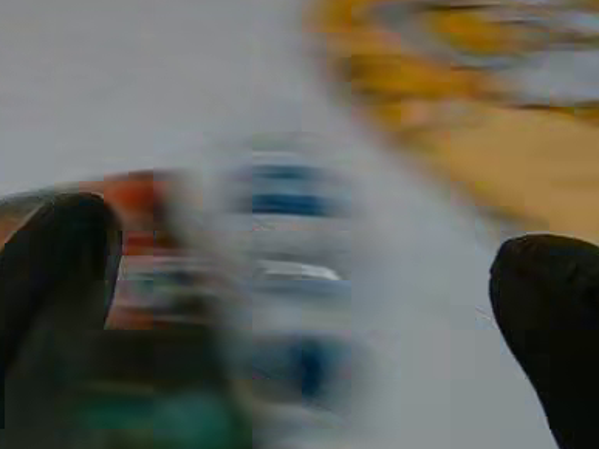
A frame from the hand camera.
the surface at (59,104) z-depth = 0.433 m
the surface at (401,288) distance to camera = 0.325 m
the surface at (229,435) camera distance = 0.246 m
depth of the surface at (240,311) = 0.290 m
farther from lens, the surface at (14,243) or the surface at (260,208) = The surface at (260,208)
